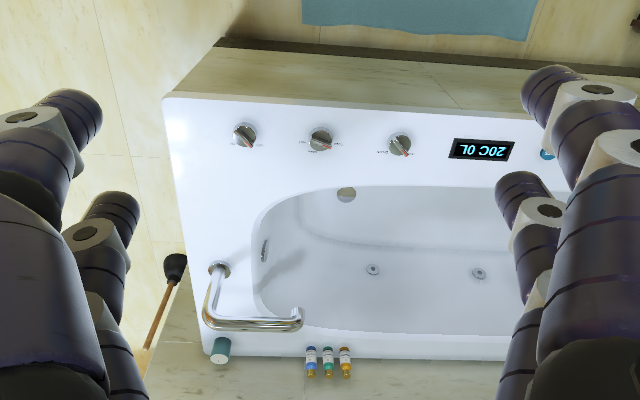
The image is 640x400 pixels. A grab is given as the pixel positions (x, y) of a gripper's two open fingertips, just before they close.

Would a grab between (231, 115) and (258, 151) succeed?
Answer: Yes

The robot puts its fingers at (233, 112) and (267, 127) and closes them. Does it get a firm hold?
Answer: No

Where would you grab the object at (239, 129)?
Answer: [[227, 127], [262, 140]]

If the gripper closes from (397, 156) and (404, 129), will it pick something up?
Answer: Yes

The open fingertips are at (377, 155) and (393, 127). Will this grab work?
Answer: No

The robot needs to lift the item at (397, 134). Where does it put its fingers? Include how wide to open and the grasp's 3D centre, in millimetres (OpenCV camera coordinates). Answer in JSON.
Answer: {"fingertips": [[382, 150], [415, 135]], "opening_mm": 69, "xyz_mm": [155, -111, 724]}

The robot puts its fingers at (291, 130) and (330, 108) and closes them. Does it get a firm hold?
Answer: No

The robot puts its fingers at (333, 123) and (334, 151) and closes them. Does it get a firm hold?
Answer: No

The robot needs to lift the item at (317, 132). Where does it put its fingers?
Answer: [[303, 139], [338, 137]]

